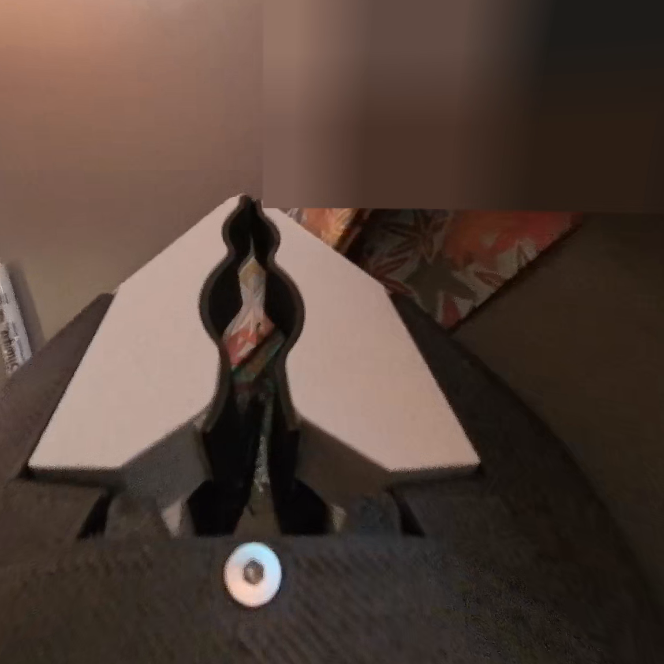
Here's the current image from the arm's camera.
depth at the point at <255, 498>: 0.15 m
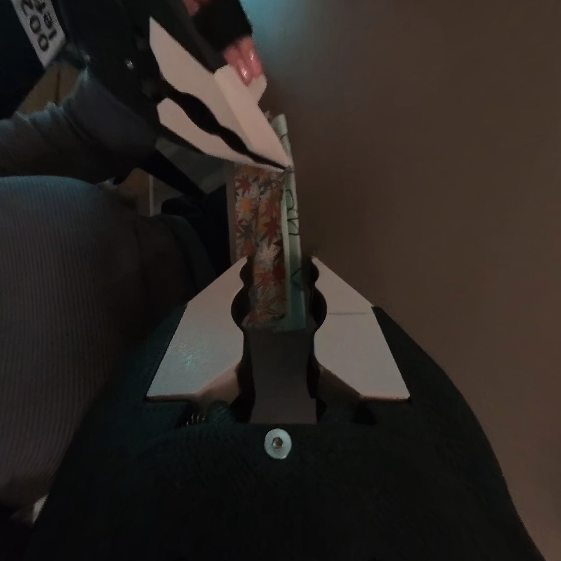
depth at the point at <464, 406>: 0.06 m
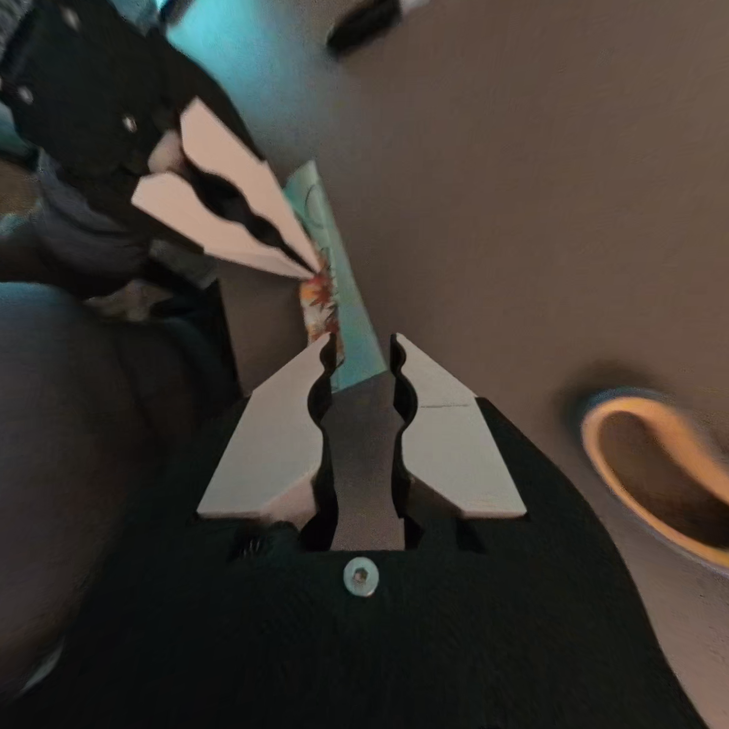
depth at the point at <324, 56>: 0.21 m
